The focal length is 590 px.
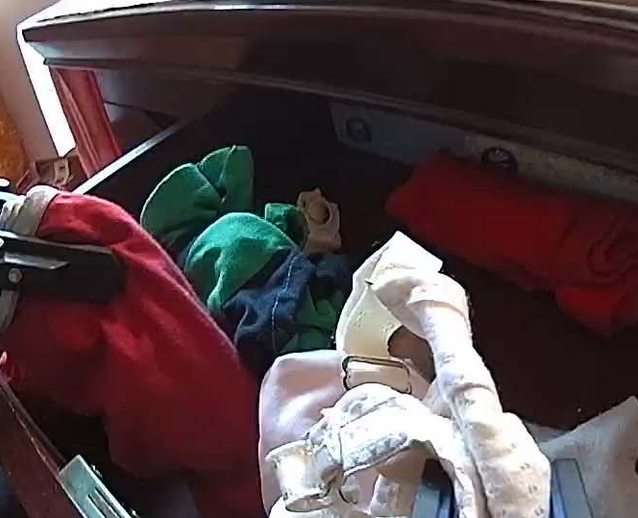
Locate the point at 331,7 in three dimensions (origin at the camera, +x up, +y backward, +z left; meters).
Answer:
(0.084, -0.186, 0.000)

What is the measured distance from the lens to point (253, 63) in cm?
23.0

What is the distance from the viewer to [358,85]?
0.19 meters

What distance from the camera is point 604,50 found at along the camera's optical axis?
12.5 centimetres

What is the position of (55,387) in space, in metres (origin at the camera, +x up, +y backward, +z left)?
(-0.039, -0.184, 0.092)

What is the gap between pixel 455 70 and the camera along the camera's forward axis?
161 mm

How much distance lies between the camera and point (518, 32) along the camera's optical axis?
0.14 meters

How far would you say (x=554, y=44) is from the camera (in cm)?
13.4

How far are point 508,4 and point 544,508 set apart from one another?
128 millimetres

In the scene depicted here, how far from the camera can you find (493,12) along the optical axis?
146 mm

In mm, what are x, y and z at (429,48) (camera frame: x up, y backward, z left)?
(62, -164, -29)

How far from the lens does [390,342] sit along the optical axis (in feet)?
0.40

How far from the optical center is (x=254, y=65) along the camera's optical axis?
0.23m
